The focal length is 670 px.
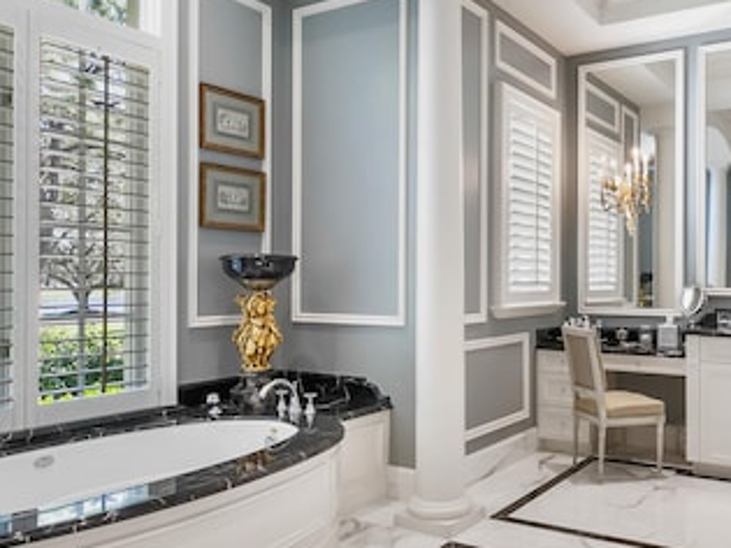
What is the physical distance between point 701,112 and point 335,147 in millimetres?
2569

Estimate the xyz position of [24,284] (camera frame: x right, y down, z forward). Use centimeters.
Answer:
(-146, 5, 340)

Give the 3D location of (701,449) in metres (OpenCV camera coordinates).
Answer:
(2.07, 1.09, 3.77)

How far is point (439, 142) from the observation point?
331cm

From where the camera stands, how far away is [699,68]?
440 cm

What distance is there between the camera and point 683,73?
4480 millimetres

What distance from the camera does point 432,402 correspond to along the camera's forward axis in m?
3.35

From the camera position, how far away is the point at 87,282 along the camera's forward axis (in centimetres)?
365

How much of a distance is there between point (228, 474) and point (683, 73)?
4.00 metres

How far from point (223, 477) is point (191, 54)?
8.11 feet

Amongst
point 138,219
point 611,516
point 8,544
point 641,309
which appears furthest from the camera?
point 641,309

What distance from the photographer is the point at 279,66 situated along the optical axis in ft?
14.6

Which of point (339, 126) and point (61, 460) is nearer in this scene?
point (61, 460)

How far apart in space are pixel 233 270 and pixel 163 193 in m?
0.56

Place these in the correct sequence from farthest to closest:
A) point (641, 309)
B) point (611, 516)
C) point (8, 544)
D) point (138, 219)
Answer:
point (641, 309), point (138, 219), point (611, 516), point (8, 544)

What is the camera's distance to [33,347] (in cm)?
345

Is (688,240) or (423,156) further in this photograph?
(688,240)

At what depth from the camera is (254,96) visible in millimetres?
4353

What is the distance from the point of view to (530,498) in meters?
3.66

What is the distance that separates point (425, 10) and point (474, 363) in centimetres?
204

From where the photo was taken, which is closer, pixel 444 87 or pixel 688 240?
pixel 444 87

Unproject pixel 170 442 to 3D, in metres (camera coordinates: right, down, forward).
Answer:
(-0.91, 0.83, 3.59)

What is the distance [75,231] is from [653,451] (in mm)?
3783
